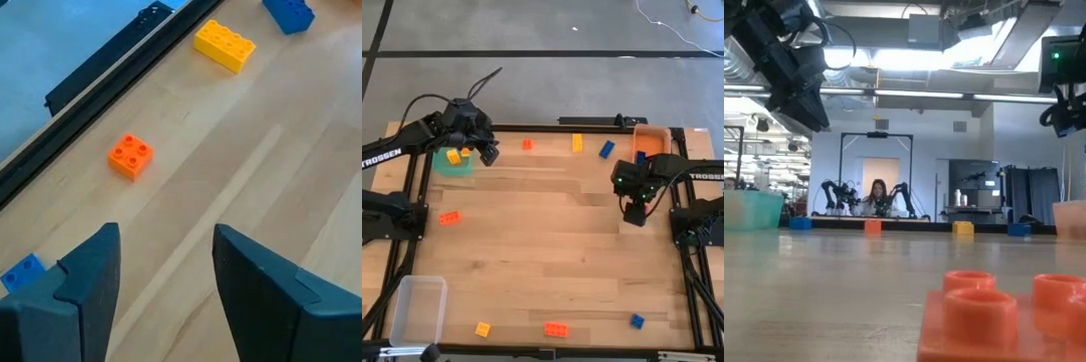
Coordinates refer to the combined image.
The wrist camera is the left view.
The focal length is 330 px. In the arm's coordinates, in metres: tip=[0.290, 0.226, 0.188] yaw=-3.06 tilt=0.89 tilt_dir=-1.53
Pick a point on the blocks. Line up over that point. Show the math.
Blocks: at (129, 156)
Spot straight below the gripper: (140, 324)
Error right in the image ≈ -0.011 m
Error up in the image ≈ 0.143 m
Image right, in the arm's axes = (cos(yaw), sin(yaw)) = (cos(-3.06), sin(-3.06)) = (-0.997, -0.082)
Image up, in the arm's axes = (-sin(yaw), cos(yaw)) = (0.082, -0.997)
Move = error right × image right + error up × image up = -0.011 × (-0.997, -0.082) + 0.143 × (0.082, -0.997) = (0.023, -0.142) m
Goal = tip + move = (0.290, 0.226) + (0.023, -0.142) = (0.313, 0.084) m
Distance to move = √(0.023² + (-0.142)²) = 0.144 m
Already lined up (within 0.02 m)? 0.144 ≥ 0.02, so no
